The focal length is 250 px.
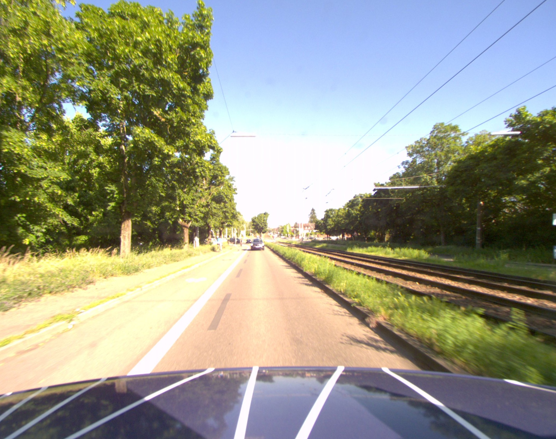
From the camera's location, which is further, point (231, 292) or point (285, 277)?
point (285, 277)

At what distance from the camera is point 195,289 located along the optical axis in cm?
815

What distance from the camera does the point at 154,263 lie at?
12769 mm

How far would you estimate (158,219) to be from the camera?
3368cm

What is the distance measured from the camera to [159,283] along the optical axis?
879 cm

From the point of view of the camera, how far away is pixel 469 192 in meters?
22.3

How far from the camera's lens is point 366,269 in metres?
13.7

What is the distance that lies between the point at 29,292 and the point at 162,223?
82.0 feet

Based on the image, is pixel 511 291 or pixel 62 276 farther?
pixel 511 291

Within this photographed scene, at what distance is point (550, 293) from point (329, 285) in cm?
673

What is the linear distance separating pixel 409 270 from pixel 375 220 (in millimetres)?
38008

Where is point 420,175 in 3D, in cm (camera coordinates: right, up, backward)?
(1659, 499, -3208)

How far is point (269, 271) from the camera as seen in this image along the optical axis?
12.6m

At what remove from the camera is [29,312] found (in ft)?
16.3

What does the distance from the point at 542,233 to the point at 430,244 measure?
49.6 ft

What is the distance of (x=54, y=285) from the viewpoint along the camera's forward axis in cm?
629

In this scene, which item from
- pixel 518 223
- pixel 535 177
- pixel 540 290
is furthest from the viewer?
pixel 518 223

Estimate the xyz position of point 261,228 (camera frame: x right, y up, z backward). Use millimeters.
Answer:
(-5058, -2754, -70954)

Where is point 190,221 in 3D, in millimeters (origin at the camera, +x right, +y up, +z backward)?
(-8782, -211, -24386)

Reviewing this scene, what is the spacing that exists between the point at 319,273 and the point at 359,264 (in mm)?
8279

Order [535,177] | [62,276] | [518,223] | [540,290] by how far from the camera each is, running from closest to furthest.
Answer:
[62,276], [540,290], [535,177], [518,223]

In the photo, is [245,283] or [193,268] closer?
[245,283]

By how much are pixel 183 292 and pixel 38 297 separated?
3.66 meters
